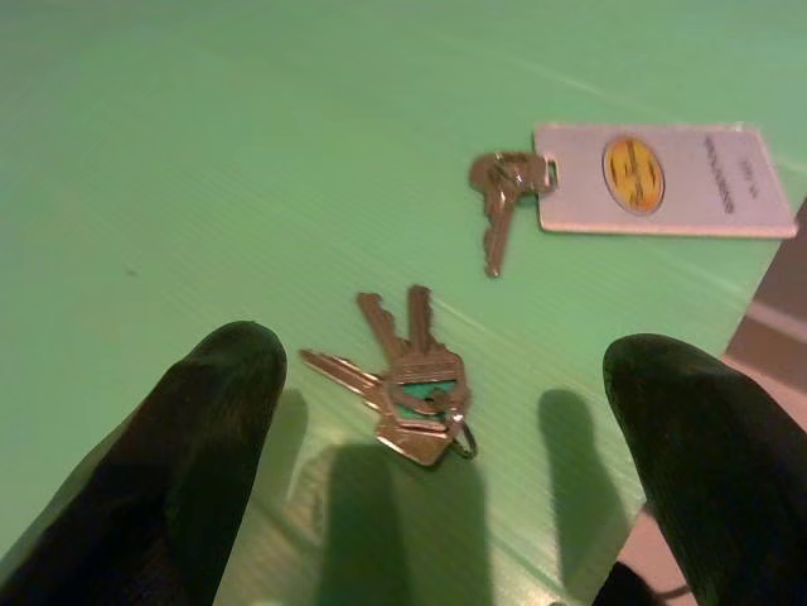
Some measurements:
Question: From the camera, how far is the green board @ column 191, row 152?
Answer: around 8.9in

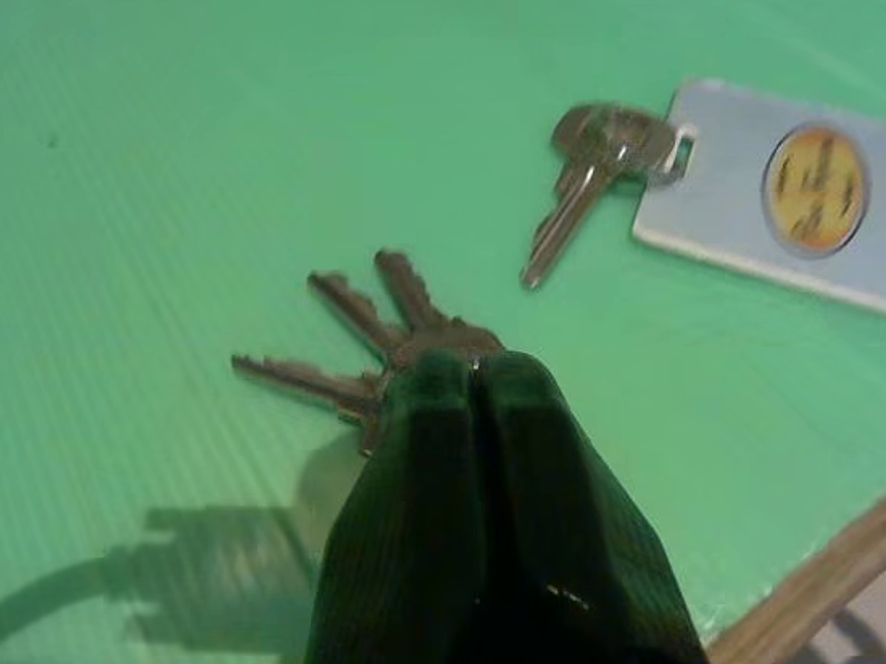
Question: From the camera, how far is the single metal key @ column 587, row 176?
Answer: around 6.1in

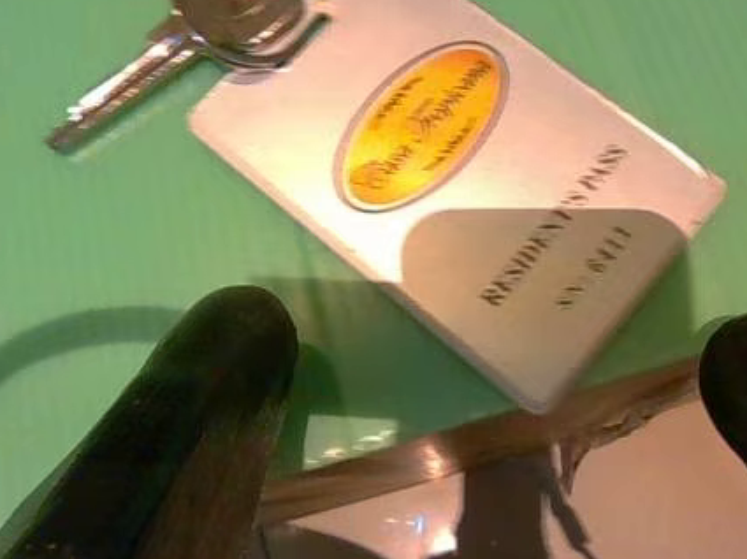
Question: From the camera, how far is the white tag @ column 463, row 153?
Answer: around 5.0in

